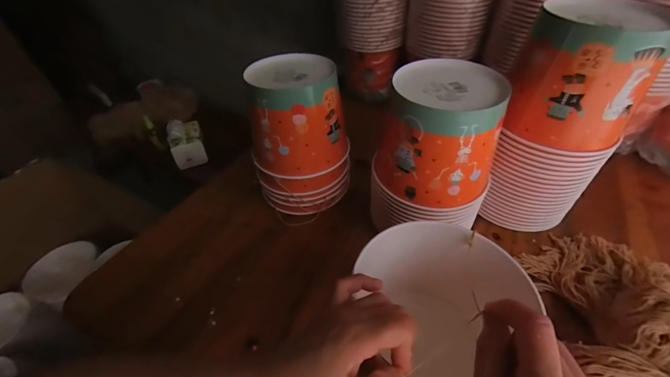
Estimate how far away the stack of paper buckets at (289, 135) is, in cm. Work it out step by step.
Opposite edges: (284, 54), (312, 214)
Physical size ≈ 26.3 cm
Apparent size = sqrt((312 - 284)^2 + (214 - 54)^2) = 162 px
Focal length ≈ 300 px
Distance = focal length * physical size / apparent size = 300 * 26.3 / 162 = 48.7 cm
